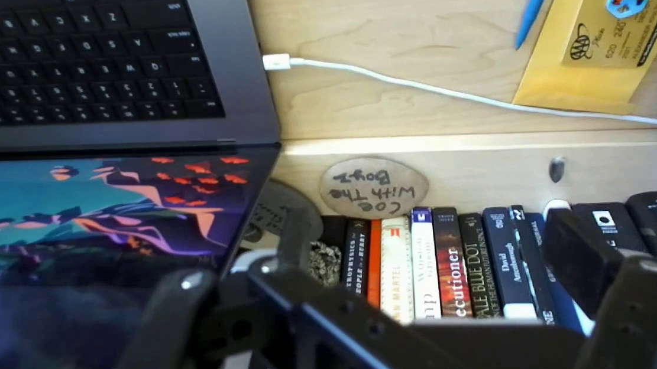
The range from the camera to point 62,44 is 30.8 cm.
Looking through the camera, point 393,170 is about 34.5 cm away.
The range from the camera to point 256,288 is 10.9 cm.
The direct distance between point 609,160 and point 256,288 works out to 32.0 cm.
